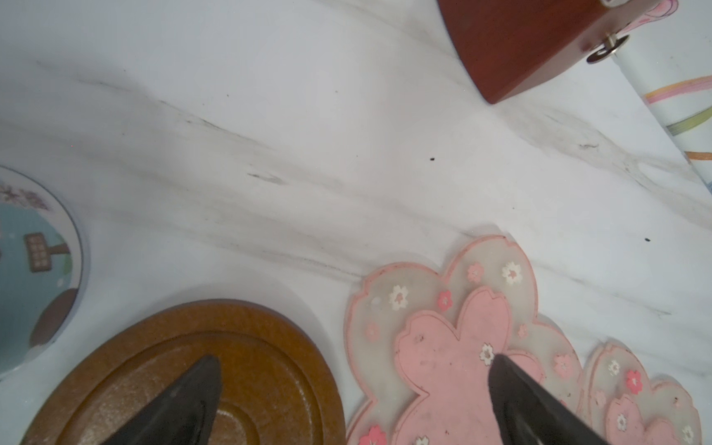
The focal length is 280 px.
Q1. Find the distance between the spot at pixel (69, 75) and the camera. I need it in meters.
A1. It's about 0.109 m away.

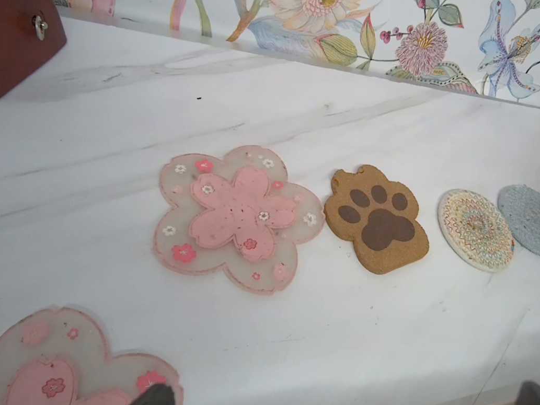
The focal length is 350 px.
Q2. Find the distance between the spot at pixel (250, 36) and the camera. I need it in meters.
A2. It's about 0.515 m away.

